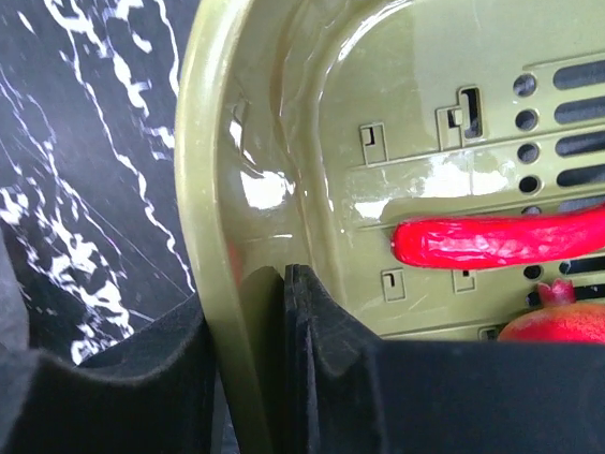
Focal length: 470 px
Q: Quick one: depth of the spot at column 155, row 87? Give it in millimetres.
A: 258 mm
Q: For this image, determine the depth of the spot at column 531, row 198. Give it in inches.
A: 8.0 in
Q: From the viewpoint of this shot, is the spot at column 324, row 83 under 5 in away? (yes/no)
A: no
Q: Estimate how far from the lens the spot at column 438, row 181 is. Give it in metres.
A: 0.206 m
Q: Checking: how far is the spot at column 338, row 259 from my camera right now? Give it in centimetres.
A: 21.2 cm
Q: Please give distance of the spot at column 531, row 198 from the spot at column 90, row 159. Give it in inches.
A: 9.4 in
